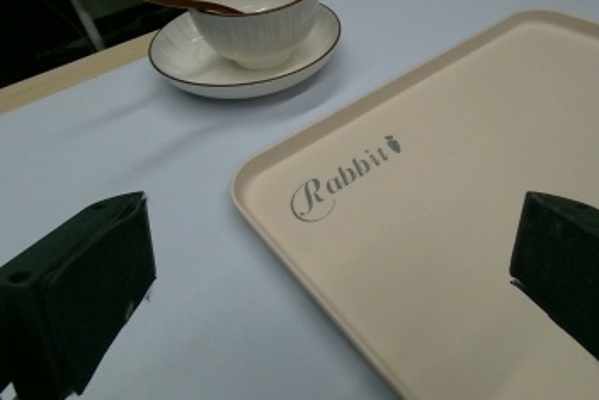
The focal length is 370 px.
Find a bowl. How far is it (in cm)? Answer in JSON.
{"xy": [257, 38], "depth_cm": 29.2}
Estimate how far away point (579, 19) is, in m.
0.356
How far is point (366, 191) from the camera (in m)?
0.249
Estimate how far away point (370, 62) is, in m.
0.353
